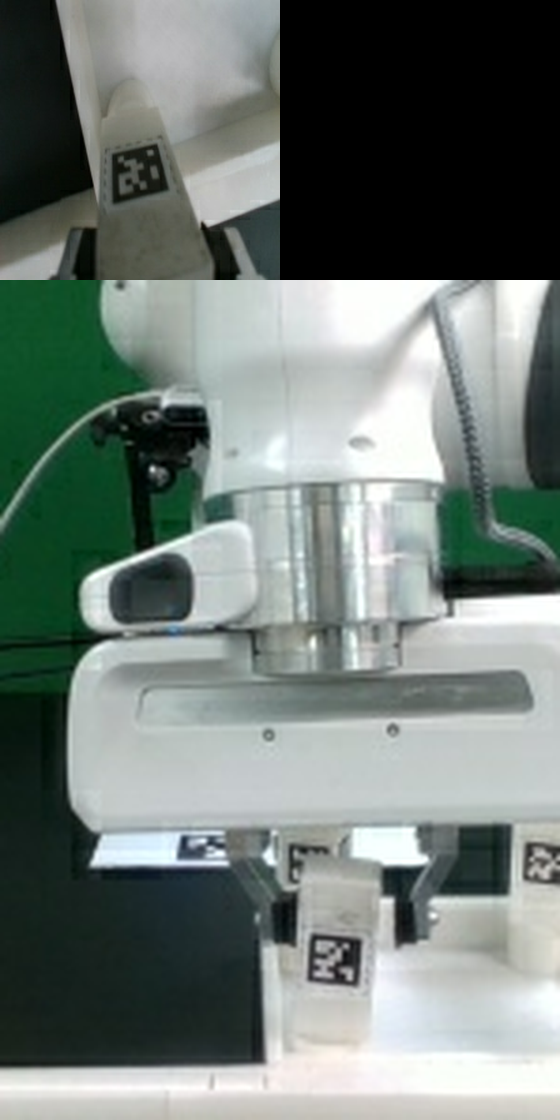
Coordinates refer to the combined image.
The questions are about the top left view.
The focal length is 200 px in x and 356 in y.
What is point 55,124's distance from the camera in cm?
13.7

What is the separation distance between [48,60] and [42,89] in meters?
0.012

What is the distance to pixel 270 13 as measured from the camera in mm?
129

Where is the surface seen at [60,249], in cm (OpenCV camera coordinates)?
(-5.3, 4.1, 13.0)

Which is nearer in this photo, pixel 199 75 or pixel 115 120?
pixel 115 120

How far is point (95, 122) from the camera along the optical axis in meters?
0.116

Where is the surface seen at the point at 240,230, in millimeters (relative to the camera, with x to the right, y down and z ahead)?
(87, 46, 175)

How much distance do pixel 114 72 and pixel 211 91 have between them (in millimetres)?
68

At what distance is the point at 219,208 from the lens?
0.435 feet

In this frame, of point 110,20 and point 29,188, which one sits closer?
point 110,20

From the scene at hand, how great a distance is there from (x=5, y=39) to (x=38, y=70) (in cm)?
2.1

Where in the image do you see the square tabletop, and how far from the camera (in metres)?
(200, 75), 0.136 metres

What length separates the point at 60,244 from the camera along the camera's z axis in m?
0.130

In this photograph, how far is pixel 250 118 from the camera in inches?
5.69

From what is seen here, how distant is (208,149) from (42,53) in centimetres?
11.4

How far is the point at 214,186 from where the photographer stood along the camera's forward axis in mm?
128

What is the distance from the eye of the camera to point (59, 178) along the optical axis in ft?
0.485

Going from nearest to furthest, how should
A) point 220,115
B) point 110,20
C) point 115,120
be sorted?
point 115,120 < point 110,20 < point 220,115
